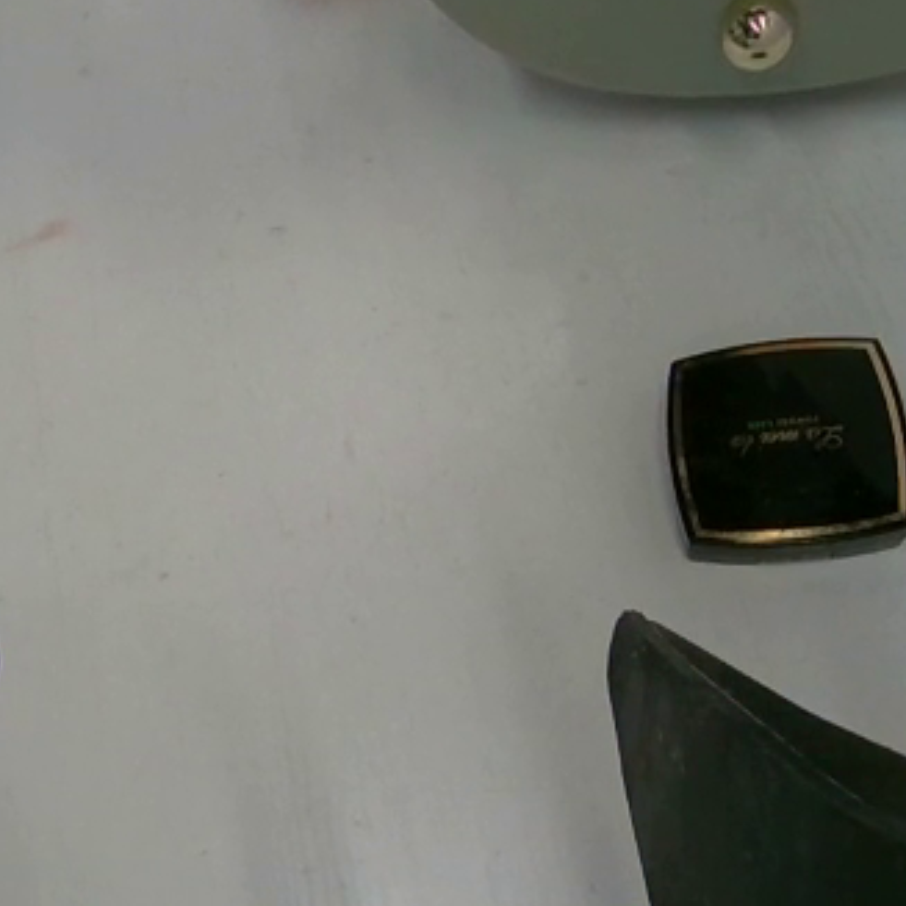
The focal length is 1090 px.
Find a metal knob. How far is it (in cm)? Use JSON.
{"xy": [760, 31], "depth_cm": 32.8}
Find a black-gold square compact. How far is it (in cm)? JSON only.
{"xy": [791, 433], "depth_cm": 32.1}
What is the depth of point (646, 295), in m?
0.372
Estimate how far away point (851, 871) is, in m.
0.082
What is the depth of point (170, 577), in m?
0.382
